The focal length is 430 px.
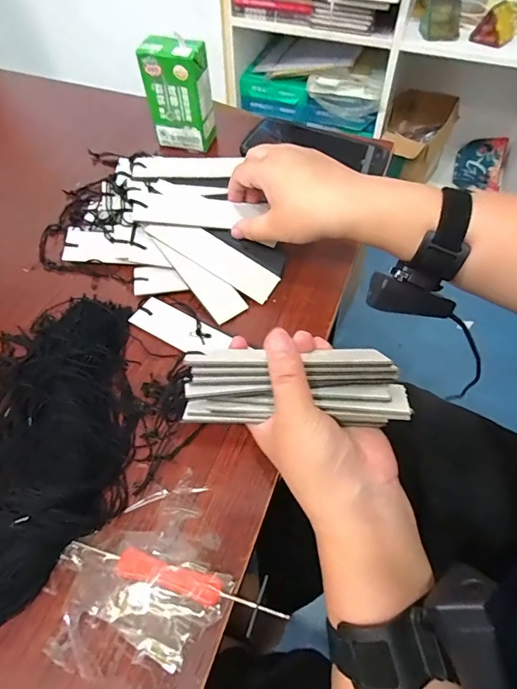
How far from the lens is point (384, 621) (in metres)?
0.221

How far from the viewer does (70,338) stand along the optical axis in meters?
0.345

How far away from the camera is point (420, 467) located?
0.443 metres

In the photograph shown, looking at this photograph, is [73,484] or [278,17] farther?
[278,17]

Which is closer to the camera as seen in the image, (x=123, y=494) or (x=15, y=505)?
(x=15, y=505)

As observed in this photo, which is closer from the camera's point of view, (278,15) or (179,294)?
(179,294)

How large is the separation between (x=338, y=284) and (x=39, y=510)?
298 millimetres

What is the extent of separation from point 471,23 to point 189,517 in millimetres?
1527

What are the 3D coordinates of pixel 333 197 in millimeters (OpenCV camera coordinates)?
(58, -114, 331)

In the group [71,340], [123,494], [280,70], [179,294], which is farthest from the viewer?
[280,70]

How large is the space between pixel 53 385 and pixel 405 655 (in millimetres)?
279

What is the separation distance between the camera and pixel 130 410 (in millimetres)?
333

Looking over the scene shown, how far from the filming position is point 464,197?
318 mm

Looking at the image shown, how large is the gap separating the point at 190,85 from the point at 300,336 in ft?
1.146

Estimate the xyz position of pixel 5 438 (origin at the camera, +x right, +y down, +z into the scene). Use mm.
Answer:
(-179, 66, 312)

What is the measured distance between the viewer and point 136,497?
29.6 cm

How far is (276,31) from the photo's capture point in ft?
3.920

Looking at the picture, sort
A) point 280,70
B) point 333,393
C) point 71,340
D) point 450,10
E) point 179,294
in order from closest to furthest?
point 333,393, point 71,340, point 179,294, point 450,10, point 280,70

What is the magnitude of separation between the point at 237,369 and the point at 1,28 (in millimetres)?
1881

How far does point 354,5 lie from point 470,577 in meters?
1.294

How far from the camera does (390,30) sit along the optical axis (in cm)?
109.8

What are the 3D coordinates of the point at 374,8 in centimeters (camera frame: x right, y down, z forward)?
(28.8, -83.2, 105.2)

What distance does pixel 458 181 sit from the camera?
1.636m
